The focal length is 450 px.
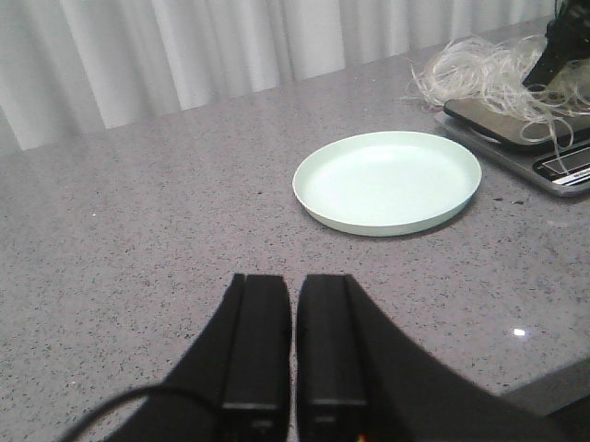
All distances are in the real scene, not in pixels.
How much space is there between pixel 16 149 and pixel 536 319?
0.76m

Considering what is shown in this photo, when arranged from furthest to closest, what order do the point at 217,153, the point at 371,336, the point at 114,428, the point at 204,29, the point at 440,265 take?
the point at 204,29
the point at 217,153
the point at 440,265
the point at 114,428
the point at 371,336

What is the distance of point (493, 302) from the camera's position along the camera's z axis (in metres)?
0.32

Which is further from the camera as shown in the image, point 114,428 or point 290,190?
point 290,190

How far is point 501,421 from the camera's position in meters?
0.06

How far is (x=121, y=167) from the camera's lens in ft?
2.03

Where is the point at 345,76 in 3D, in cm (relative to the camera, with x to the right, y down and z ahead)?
(8.7, -21.8, 79.9)

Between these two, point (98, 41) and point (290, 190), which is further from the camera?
point (98, 41)

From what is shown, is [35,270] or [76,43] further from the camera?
[76,43]

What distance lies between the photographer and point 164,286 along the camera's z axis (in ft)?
1.29

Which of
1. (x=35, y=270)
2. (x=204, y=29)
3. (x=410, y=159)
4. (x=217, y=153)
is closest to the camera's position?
(x=35, y=270)

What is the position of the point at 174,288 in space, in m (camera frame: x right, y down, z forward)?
(-0.104, 0.076, 0.388)

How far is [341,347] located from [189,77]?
73.9 cm

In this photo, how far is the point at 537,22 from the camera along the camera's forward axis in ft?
2.88

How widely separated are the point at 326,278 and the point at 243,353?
0.04 metres

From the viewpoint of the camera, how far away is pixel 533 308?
314 millimetres

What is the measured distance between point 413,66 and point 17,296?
0.67 metres

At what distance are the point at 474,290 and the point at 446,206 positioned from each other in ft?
0.34

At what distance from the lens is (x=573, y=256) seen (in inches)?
13.71

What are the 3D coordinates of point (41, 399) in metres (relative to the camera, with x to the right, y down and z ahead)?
(-0.175, 0.137, 0.314)

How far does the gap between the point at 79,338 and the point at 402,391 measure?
0.35m

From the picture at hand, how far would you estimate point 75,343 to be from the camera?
352mm

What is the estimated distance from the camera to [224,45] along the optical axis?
0.78 metres
